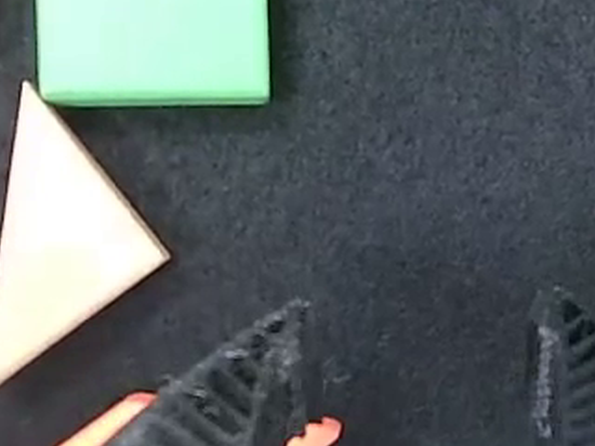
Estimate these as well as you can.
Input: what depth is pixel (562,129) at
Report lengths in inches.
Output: 5.9
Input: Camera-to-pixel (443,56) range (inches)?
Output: 5.9
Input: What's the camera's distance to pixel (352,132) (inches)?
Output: 5.8
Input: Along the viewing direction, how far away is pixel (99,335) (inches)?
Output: 5.8
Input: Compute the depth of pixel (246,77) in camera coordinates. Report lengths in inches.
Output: 5.4
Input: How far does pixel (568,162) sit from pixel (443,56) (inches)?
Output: 1.2
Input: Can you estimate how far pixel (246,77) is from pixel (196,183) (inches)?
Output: 0.8
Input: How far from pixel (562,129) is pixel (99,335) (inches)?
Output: 3.5
